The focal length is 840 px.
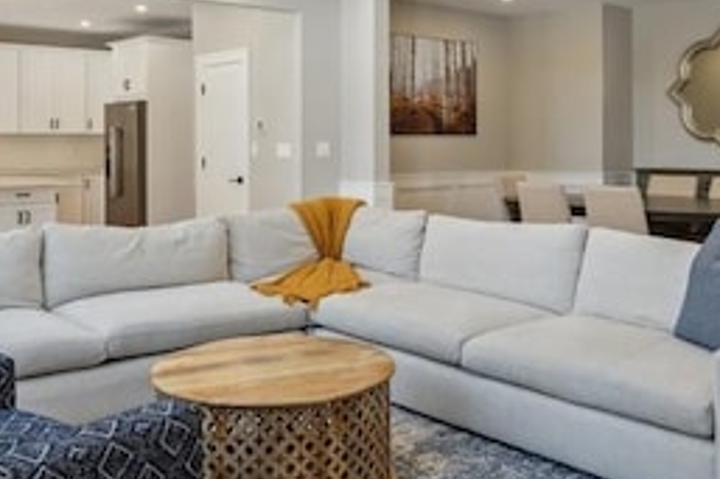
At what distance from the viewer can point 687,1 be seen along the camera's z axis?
25.8 feet

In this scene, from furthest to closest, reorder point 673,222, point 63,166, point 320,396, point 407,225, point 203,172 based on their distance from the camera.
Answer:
point 63,166 > point 203,172 > point 673,222 > point 407,225 > point 320,396

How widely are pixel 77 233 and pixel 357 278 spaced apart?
1455mm

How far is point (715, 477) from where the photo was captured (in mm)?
2787

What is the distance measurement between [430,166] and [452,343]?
4968mm

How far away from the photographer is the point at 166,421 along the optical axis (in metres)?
2.00

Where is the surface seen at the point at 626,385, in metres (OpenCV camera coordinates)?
(0.94, 0.50, 3.00)

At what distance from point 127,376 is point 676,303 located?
7.63ft

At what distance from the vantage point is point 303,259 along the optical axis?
191 inches

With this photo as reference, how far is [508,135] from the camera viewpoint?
9.15 m

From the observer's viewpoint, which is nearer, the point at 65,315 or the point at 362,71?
the point at 65,315

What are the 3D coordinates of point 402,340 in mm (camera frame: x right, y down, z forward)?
(199, 437, 3893)

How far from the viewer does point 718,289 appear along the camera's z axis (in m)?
3.17

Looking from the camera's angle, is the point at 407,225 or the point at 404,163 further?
the point at 404,163

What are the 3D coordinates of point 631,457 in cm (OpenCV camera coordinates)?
(96, 75, 302)

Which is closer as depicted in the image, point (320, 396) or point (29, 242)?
point (320, 396)

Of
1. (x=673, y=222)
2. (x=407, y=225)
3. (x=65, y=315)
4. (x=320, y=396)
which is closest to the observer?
(x=320, y=396)

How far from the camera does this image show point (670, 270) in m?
3.56

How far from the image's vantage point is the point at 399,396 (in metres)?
3.96

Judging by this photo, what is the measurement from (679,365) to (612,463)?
42 cm

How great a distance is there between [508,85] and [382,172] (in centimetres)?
307

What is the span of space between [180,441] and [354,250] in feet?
9.81

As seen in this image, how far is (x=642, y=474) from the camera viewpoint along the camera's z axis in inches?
118
